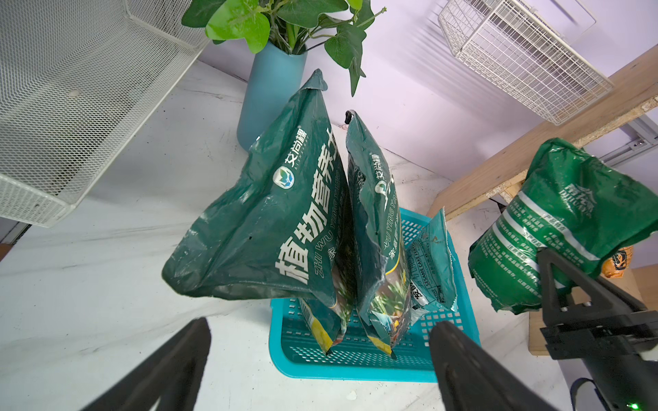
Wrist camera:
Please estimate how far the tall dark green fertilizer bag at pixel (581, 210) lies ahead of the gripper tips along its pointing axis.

The tall dark green fertilizer bag at pixel (581, 210) is 162 millimetres ahead.

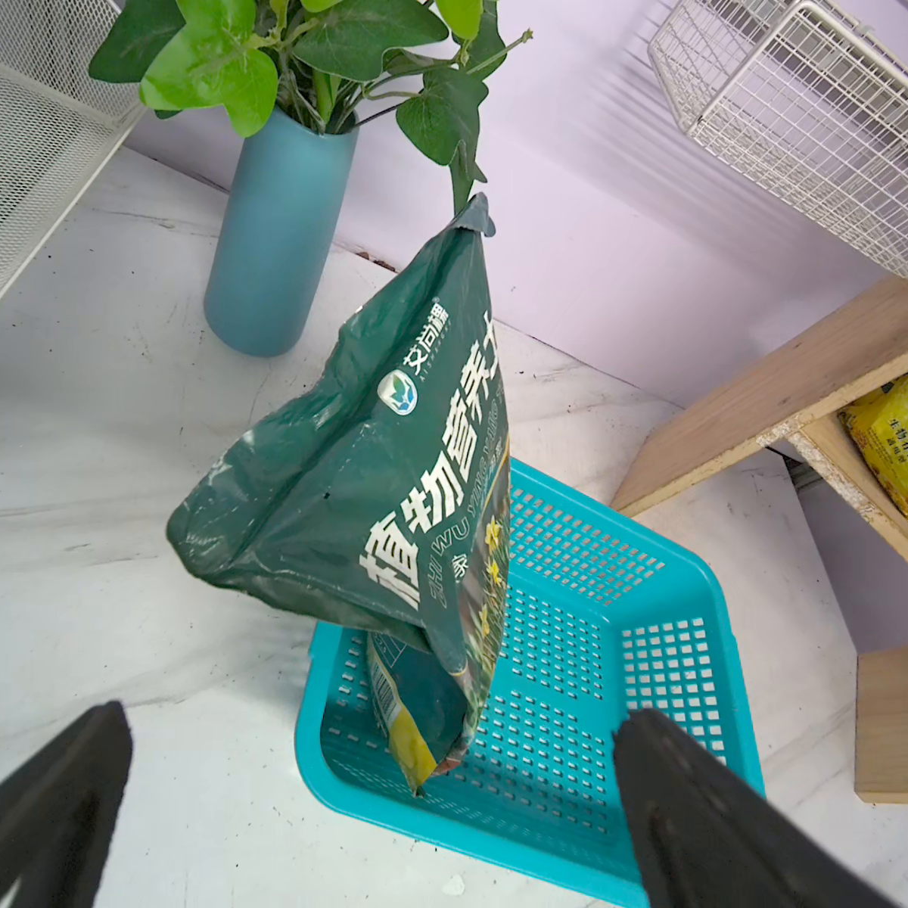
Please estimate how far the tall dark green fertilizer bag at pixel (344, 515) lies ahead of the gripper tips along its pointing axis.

The tall dark green fertilizer bag at pixel (344, 515) is 76 millimetres ahead.

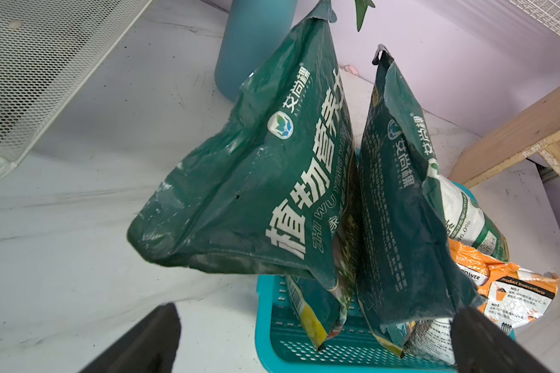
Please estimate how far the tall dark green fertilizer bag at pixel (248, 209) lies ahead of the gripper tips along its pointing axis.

The tall dark green fertilizer bag at pixel (248, 209) is 62 millimetres ahead.

